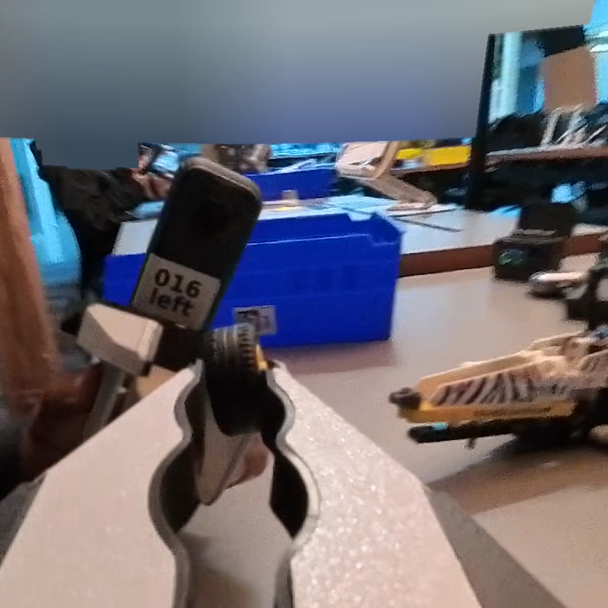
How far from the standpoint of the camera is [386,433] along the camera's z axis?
1.306 ft

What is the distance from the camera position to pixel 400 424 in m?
0.409

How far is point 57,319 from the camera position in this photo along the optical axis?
377.7 cm

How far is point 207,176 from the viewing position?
29.7cm

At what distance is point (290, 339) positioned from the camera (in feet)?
1.961

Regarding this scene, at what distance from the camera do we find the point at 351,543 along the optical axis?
8.0cm

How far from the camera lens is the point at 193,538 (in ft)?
0.934

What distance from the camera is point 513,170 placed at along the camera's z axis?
10.759 ft

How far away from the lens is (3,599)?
6.5 cm
